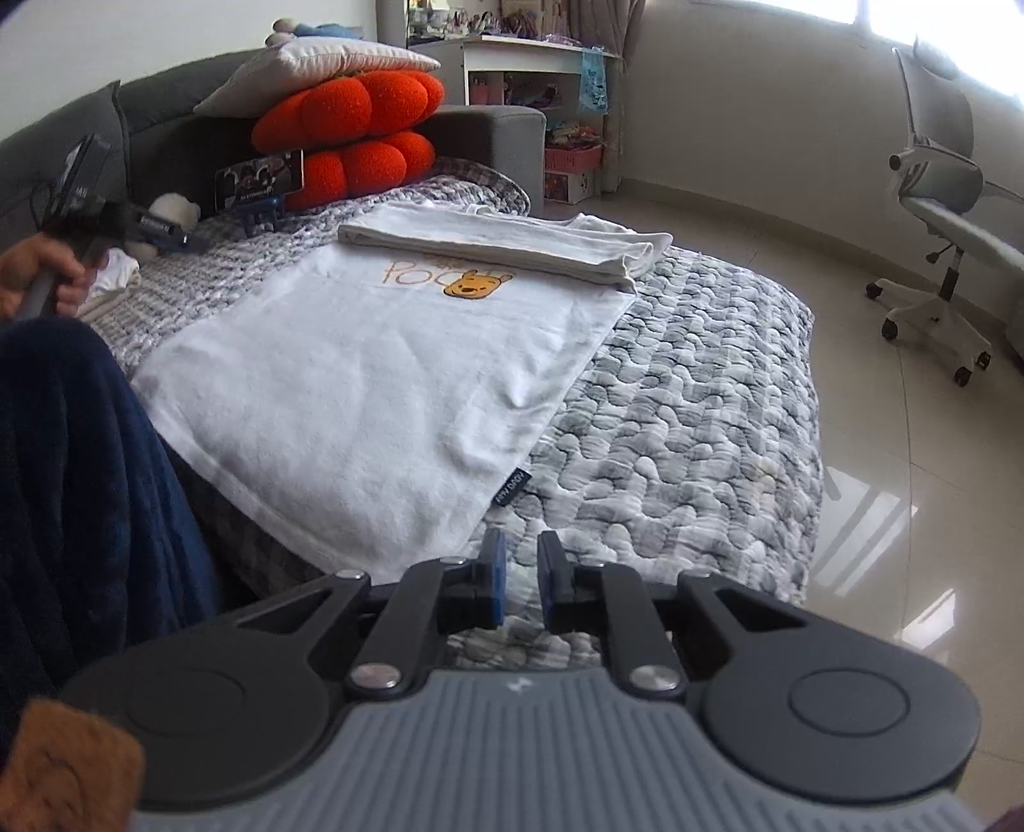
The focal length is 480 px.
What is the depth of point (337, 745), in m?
0.042
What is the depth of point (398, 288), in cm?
42.1
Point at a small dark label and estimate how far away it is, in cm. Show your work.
Pixel: (512, 488)
Edges: (496, 507), (526, 470)
Size in the image = sqrt((526 - 496)**2 + (507 - 470)**2) = 48 px
Physical size ~ 2.6 cm
Distance from the camera = focal length * physical size / size in the image = 480 * 2.6 / 48 = 26.0 cm
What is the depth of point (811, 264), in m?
1.600
